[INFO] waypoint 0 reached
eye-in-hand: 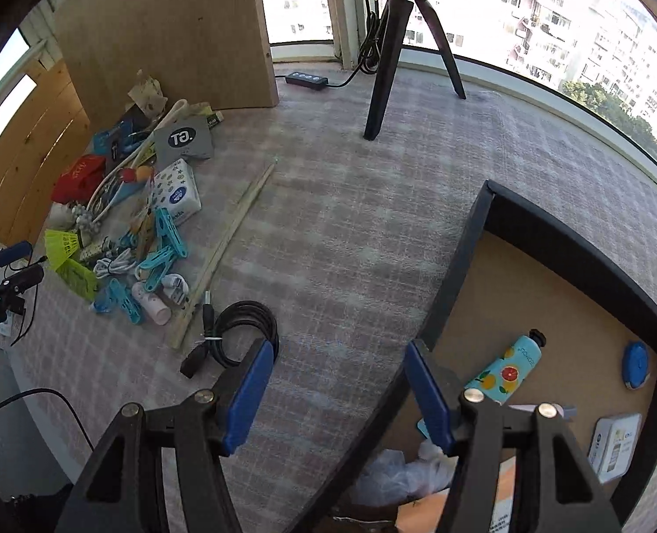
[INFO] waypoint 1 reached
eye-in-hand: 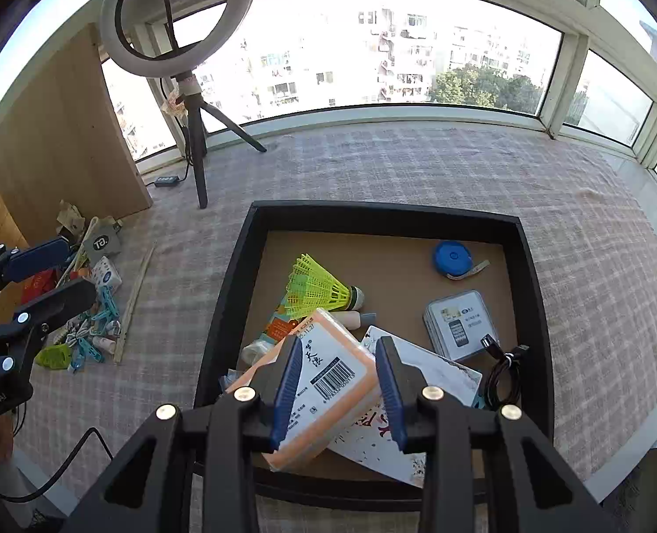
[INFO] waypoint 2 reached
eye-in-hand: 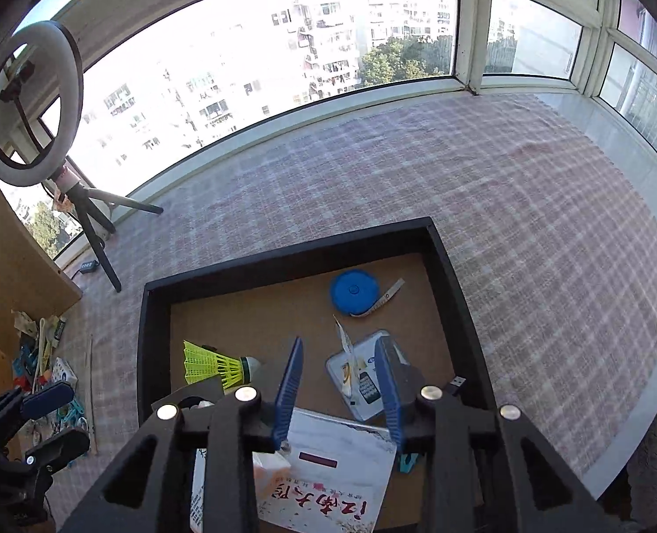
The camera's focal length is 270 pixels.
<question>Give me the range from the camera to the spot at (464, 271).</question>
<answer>Looks like 282 millimeters.</answer>
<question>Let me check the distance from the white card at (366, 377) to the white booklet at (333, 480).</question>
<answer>About 98 millimeters.</answer>
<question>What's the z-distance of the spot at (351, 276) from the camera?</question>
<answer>Somewhere near 283 millimeters.</answer>
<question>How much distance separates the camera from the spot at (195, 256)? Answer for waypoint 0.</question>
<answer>The camera is 238 millimeters from the spot at (195, 256).</answer>
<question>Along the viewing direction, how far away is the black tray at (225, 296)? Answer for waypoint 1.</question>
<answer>Roughly 269 millimeters.</answer>
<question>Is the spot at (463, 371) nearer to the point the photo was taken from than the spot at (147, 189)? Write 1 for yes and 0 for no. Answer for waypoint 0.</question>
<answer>1</answer>
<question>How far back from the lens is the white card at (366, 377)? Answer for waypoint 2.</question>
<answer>Its depth is about 221 millimeters.</answer>
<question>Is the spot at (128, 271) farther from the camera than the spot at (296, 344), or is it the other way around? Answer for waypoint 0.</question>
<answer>The spot at (128, 271) is further.</answer>
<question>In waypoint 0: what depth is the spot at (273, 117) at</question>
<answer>I'd estimate 297 millimeters.</answer>
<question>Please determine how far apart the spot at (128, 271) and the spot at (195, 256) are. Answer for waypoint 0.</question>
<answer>approx 91 millimeters</answer>
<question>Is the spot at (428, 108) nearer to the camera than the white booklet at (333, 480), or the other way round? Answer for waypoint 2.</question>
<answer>It's the white booklet at (333, 480).</answer>
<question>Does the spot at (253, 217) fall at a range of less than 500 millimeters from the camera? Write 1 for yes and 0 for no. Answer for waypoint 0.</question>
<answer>1</answer>
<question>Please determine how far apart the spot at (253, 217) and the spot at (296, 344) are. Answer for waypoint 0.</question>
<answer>About 122 millimeters, straight-line.</answer>
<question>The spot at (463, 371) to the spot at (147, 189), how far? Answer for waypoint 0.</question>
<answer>About 352 millimeters.</answer>
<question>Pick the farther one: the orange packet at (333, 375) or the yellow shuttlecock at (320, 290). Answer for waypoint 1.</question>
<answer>It would be the yellow shuttlecock.</answer>
